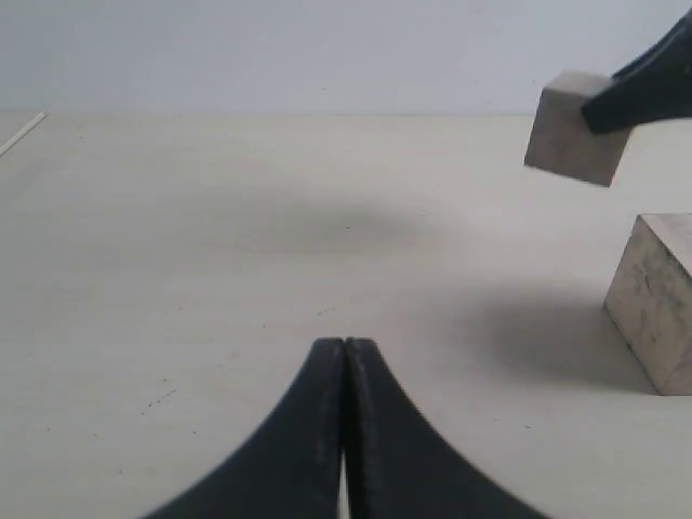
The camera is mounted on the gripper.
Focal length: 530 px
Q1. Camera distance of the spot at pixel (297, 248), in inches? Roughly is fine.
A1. Approximately 17 inches.

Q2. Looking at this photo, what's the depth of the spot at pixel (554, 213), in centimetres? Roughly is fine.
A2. Approximately 47 centimetres.

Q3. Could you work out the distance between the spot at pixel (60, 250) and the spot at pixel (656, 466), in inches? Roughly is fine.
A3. Approximately 17 inches.

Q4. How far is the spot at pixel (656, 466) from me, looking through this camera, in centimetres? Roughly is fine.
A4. Approximately 28 centimetres.

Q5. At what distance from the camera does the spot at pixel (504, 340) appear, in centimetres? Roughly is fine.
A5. Approximately 35 centimetres.

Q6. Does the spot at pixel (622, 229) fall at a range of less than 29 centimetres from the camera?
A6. No.

